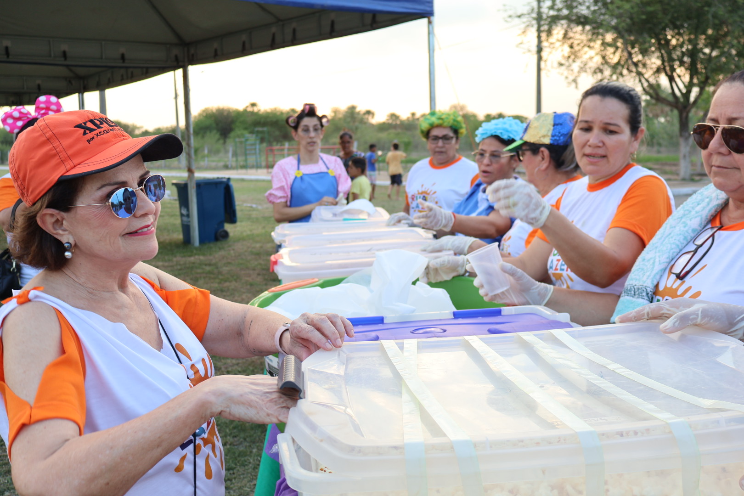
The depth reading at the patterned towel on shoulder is 1.37 m.
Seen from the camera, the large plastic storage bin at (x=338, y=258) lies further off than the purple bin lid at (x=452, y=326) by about 0.76 m.
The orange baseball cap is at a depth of 1.06 m.
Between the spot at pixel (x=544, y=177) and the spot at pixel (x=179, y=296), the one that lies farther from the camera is the spot at pixel (x=544, y=177).
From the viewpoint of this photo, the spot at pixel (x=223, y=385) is 0.98 m away.
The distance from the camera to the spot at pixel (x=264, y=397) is 0.96 m.
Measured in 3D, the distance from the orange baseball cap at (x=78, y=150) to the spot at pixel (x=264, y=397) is 0.47 m.
